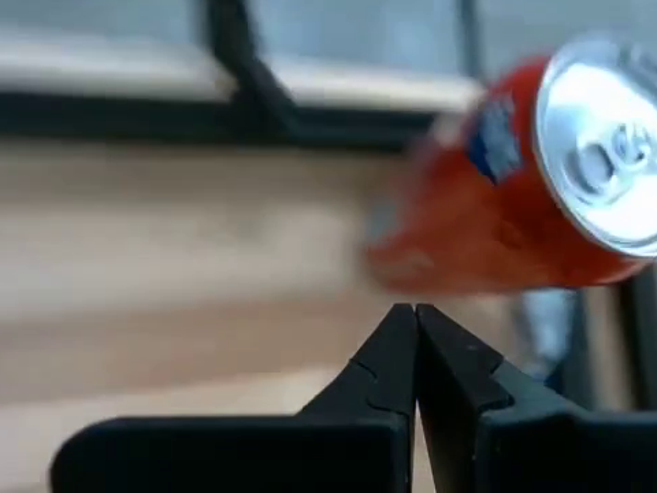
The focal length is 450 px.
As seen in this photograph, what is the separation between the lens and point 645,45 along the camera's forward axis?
56.25 inches

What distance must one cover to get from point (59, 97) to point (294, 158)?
9.5cm

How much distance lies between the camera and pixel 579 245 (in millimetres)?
100

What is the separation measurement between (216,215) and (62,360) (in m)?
0.081

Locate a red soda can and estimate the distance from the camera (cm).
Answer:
(546,178), 9.6 cm

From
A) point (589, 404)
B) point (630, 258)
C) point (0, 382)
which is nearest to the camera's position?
point (630, 258)

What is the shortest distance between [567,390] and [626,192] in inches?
5.88

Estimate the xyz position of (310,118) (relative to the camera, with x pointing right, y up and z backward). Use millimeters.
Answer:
(-7, 55, -191)

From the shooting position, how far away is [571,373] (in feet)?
0.692

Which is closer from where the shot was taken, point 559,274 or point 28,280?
point 559,274

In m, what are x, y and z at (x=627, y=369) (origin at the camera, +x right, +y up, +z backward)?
(0.156, -0.064, -0.215)

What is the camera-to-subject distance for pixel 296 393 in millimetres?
195

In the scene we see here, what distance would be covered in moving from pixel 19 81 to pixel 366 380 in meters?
0.191

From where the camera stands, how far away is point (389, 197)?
21.5 centimetres

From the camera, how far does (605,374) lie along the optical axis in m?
0.211

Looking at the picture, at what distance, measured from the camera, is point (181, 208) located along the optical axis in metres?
0.199

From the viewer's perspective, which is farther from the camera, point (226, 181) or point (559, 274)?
point (226, 181)

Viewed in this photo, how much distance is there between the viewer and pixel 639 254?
96 mm
